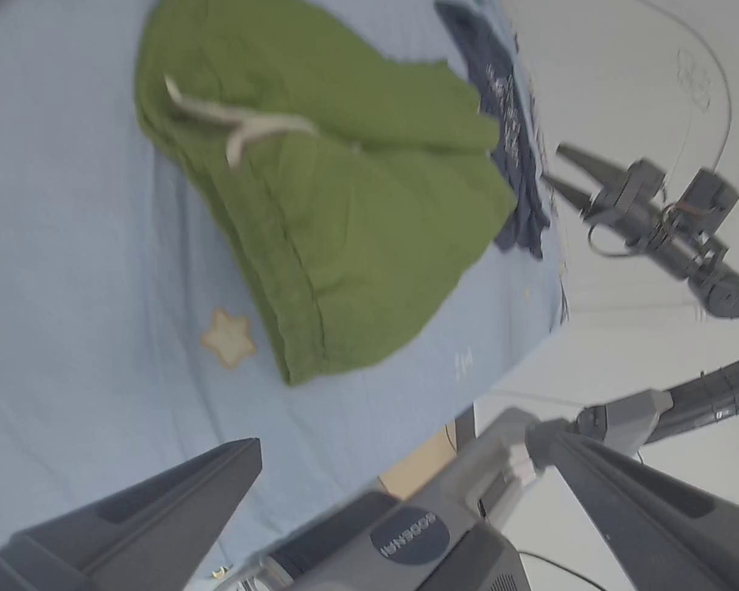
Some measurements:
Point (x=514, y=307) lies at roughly 22.3 in from the camera.
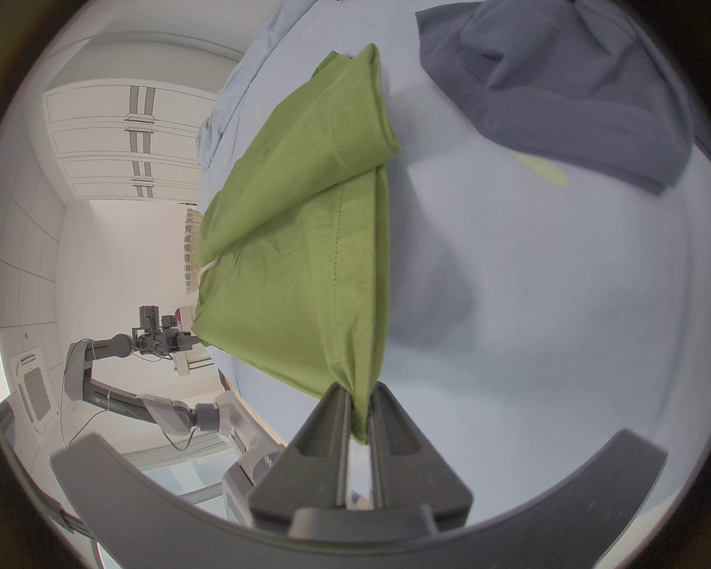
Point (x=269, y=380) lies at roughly 8.7 in from the camera.
